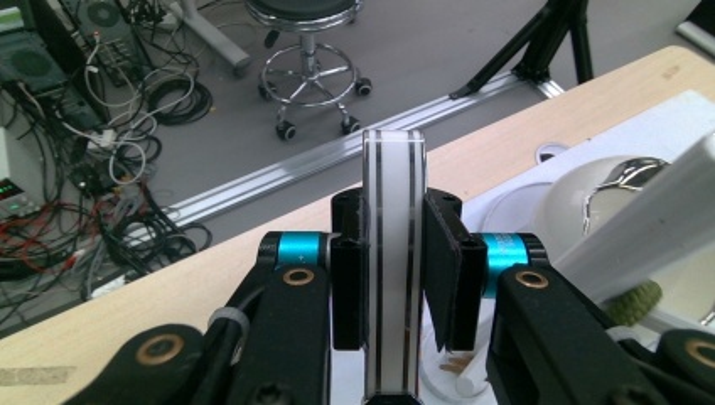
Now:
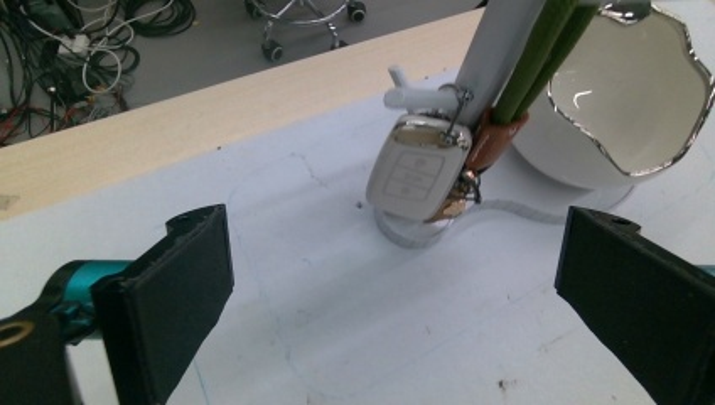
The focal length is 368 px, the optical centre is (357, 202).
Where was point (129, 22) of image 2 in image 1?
[152, 114]
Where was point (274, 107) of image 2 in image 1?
hidden
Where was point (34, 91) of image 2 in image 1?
[65, 186]
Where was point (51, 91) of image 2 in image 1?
[81, 186]
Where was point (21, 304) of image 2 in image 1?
out of view
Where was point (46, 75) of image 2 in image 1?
[77, 171]
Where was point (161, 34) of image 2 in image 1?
[180, 122]
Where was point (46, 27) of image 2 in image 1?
[77, 126]
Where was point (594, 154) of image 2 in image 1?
hidden
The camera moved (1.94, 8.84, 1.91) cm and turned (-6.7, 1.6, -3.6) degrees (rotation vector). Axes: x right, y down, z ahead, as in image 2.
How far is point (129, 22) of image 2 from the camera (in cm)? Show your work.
Same point in image 1: (152, 114)
Lens distortion: small
Without the rotation = (152, 114) rotated by (6.7, -1.6, 3.6) degrees = (138, 51)
Parallax in y = 51 - 22 = 29 px
Pixels from centre = 51 - 202 = -151 px
Depth = (focal length * move down - pixels from centre * move ahead) / parallax = (368 * 8.84 - (-151) * 1.91) / 29 = (3253.12 - (-288.41)) / 29 = 3541.53 / 29 = 122.1 cm
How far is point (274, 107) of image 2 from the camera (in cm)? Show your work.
Same point in image 1: hidden, so can't triangulate
Depth ~ 34.1 cm
